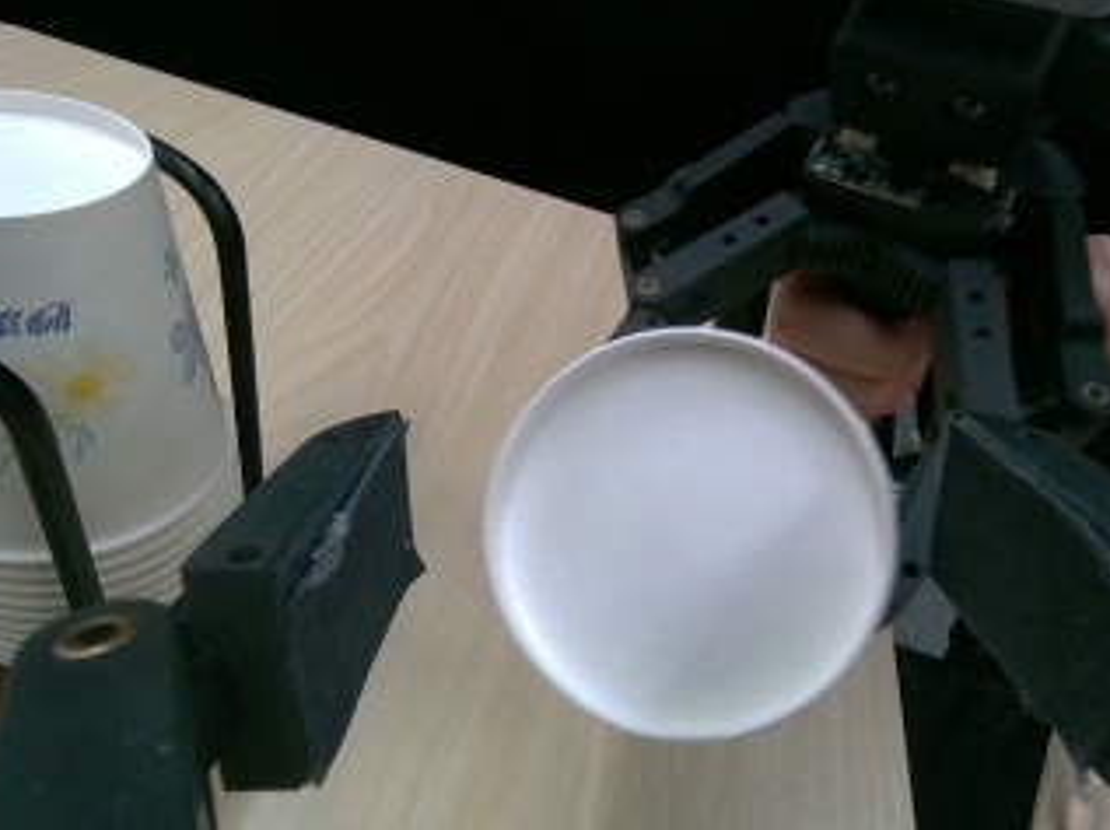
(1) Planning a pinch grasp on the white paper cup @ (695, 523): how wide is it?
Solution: about 5.2 cm
